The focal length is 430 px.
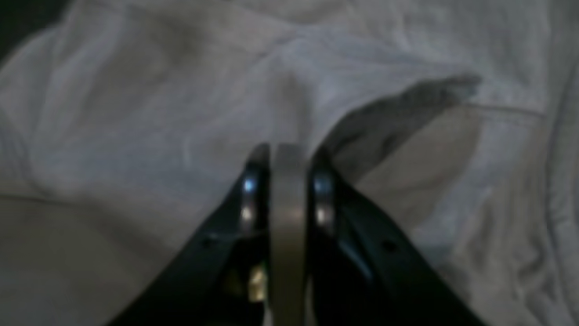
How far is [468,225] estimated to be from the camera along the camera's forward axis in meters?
0.152

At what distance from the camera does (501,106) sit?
156mm

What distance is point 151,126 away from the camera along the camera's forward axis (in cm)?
17.8

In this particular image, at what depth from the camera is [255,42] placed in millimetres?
176

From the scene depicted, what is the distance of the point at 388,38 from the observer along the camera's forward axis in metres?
0.167

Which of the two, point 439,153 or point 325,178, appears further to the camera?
point 439,153

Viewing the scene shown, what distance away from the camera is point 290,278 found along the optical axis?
0.088 metres

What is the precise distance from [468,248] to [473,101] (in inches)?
2.08

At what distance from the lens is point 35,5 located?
208 millimetres

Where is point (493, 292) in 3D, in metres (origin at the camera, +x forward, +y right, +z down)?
(0.147, 0.073, 0.046)

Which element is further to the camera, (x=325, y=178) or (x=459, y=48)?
(x=459, y=48)

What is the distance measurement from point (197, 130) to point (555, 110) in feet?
0.435

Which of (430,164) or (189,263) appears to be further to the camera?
(430,164)

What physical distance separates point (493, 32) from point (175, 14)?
0.122 m

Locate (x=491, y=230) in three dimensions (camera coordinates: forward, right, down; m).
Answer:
(0.151, 0.073, 0.025)

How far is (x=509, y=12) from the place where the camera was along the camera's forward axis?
0.542ft

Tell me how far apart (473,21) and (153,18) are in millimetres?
123

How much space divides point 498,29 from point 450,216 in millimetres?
71

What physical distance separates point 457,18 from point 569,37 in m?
0.042

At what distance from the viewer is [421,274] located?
72mm

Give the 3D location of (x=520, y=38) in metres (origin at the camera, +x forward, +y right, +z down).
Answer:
(0.160, 0.084, -0.045)
